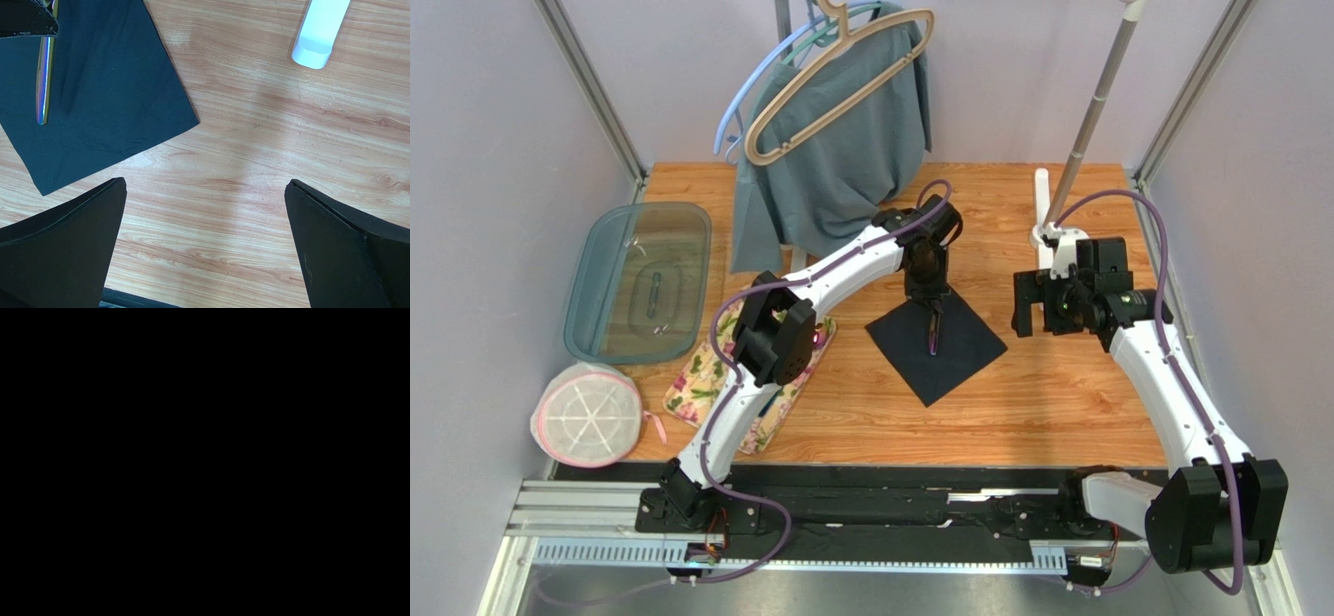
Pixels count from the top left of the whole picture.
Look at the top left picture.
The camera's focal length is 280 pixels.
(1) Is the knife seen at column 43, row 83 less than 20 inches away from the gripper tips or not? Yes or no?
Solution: yes
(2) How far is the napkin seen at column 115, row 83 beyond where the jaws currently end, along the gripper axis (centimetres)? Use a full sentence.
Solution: Only counting the approach direction, the napkin seen at column 115, row 83 is forward of the fingertip plane by 14.7 centimetres.
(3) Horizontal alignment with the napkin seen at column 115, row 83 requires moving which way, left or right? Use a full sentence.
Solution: Horizontally, the napkin seen at column 115, row 83 is offset from the gripper to the left.
